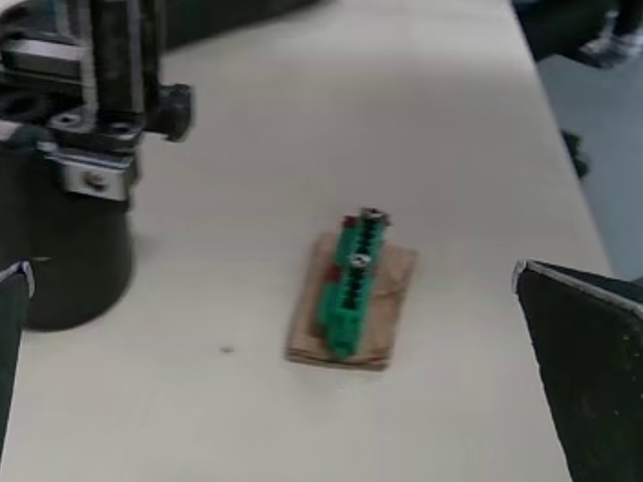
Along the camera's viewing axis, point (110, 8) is 14.6 cm out.
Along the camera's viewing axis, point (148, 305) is 20.8 cm out.
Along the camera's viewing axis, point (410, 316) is 21.3 cm out.
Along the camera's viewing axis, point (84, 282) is 19.0 cm out.
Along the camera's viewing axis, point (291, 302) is 21.4 cm out.
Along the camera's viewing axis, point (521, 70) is 31.8 cm out.
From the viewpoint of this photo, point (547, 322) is 9.8 cm away.
